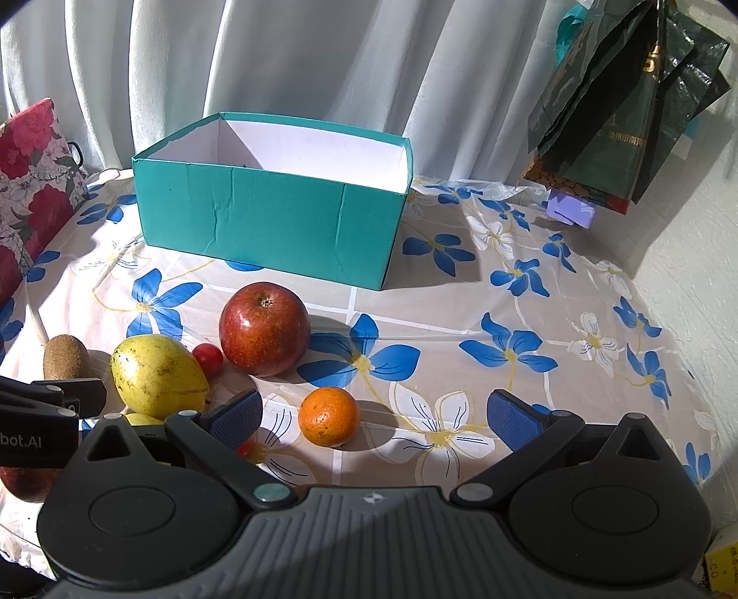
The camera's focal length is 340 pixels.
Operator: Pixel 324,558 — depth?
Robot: Around 4.0 cm.
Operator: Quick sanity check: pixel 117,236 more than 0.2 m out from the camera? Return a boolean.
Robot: True
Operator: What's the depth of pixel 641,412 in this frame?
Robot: Around 29.9 cm.
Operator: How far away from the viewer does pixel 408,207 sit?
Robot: Around 50.5 cm.
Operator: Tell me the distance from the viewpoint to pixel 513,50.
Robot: Around 42.4 cm.
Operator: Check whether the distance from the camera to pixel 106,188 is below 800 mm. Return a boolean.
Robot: True
